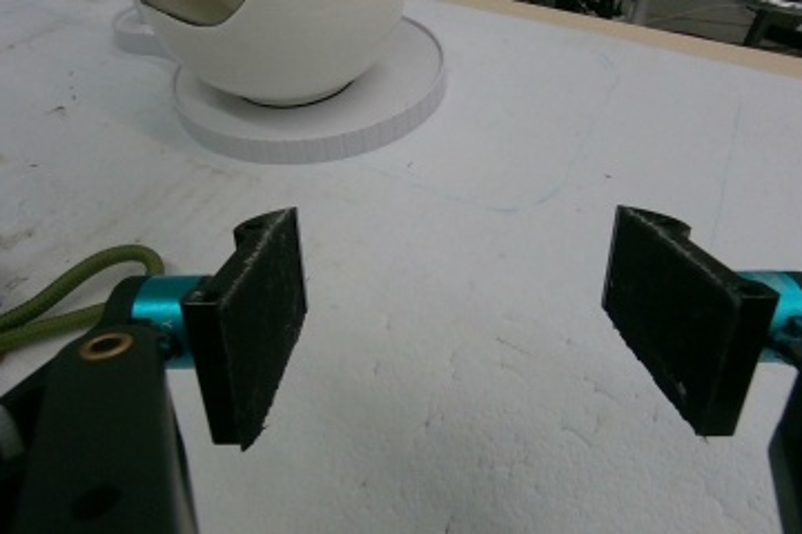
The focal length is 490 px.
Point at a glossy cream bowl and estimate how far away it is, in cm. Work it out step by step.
Pixel: (279, 52)
Edge pixels: (172, 53), (382, 53)
Apparent span = 382 - 172 = 210 px
Real span ≈ 10.3 cm
Distance from the camera = focal length · real span / apparent span = 490 · 10.3 / 210 = 24.0 cm
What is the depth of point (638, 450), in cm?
15.5
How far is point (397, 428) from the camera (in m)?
0.163
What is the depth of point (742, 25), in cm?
173.6
